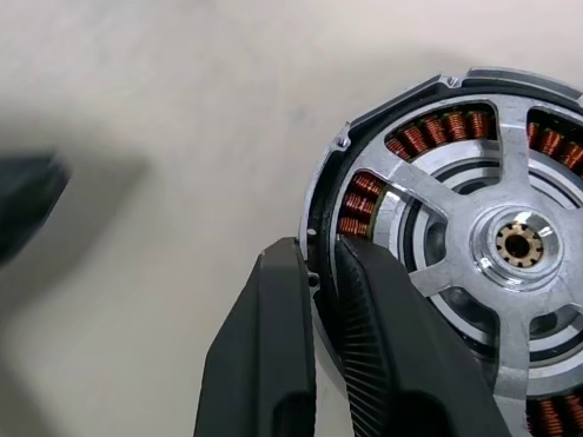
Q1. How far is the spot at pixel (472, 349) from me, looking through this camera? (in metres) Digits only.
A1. 0.099

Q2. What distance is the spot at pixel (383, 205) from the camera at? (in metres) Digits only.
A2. 0.104

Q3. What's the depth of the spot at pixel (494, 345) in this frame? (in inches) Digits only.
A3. 3.8

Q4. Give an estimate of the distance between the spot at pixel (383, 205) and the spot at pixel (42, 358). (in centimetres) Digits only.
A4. 11.1

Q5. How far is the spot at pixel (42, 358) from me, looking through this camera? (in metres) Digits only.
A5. 0.138

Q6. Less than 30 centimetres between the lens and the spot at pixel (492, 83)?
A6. yes

